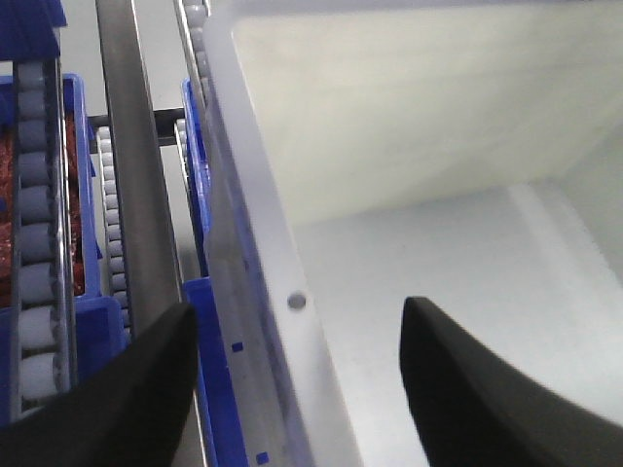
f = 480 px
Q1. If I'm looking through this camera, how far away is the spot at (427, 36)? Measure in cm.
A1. 26.4 cm

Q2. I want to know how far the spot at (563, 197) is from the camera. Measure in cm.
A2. 49.4 cm

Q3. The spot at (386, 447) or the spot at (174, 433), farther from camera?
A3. the spot at (386, 447)

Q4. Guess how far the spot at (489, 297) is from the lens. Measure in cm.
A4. 42.0 cm

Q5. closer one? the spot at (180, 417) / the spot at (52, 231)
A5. the spot at (180, 417)

